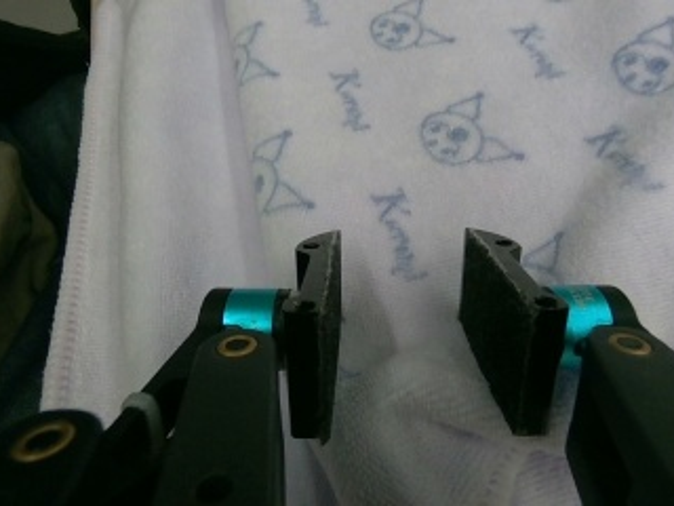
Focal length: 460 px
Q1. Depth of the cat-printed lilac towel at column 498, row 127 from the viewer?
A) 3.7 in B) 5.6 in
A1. B

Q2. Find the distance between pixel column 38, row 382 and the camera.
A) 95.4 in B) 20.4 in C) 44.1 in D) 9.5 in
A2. D

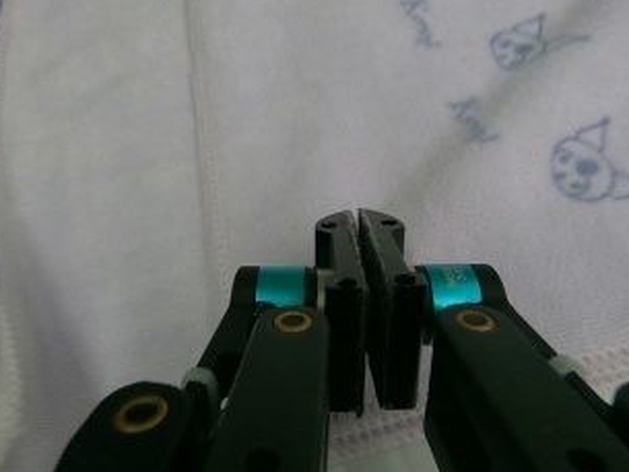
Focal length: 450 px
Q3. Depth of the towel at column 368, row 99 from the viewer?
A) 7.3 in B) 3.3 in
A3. A

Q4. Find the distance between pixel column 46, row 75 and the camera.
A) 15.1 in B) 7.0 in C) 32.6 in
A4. B

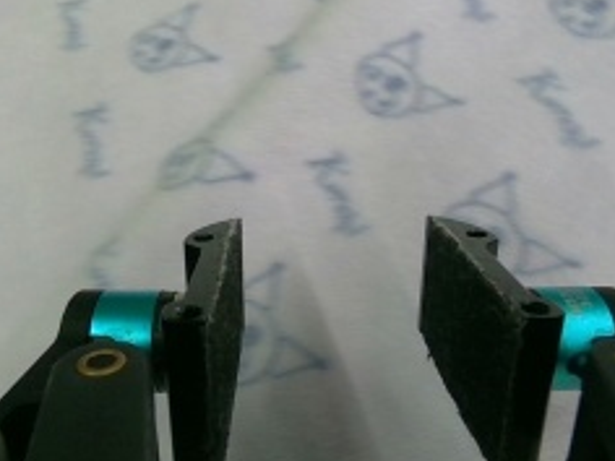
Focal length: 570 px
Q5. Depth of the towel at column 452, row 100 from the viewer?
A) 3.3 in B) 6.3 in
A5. B

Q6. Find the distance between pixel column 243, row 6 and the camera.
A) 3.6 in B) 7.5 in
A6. B

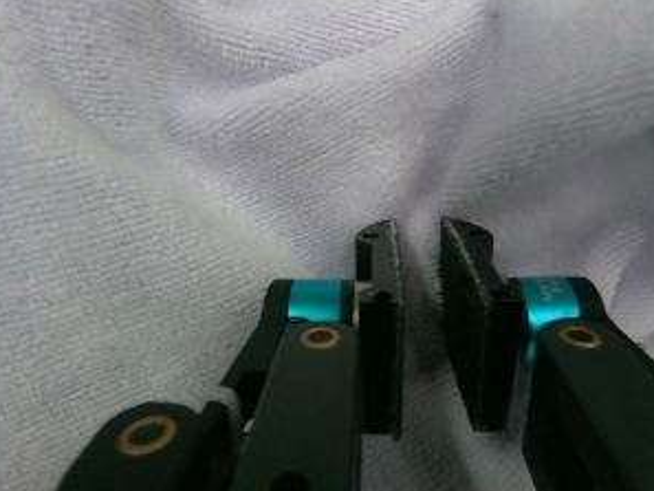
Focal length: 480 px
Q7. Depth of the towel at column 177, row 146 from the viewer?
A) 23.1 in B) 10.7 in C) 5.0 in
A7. C

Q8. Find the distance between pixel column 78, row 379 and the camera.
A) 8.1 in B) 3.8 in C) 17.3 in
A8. B

